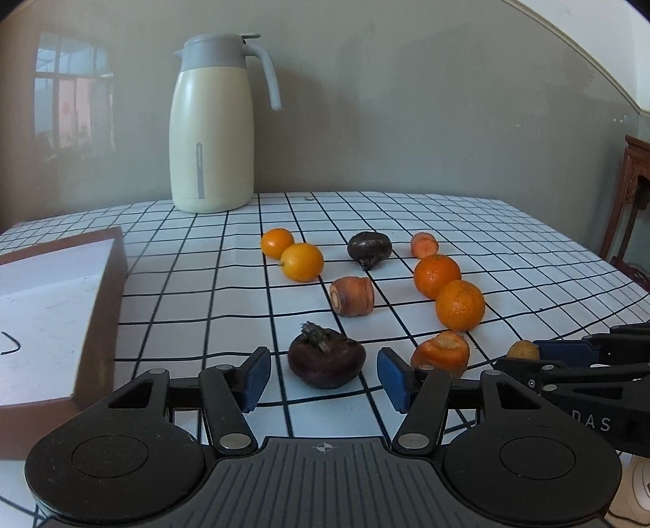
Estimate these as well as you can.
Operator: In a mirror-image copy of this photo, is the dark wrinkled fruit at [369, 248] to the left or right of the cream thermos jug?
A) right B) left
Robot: B
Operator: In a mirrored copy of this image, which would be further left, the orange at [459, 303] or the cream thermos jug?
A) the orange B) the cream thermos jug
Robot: A
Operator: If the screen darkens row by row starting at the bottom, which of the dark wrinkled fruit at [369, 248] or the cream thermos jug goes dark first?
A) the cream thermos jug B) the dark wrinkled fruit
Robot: B
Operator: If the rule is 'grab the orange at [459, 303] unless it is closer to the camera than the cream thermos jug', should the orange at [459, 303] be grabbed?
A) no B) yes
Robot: A
